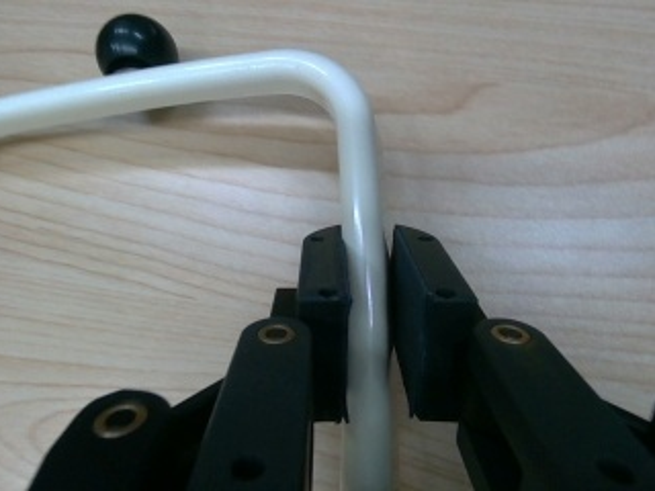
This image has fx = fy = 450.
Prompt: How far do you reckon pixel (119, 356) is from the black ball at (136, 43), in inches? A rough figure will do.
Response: 4 in

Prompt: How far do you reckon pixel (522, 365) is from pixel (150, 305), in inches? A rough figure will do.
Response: 4 in

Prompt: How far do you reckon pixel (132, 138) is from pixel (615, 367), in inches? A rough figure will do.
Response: 6 in

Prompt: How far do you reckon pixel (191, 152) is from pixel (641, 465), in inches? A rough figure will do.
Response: 5 in

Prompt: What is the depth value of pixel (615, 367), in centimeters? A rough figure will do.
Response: 11 cm

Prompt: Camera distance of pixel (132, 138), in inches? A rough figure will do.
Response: 6 in

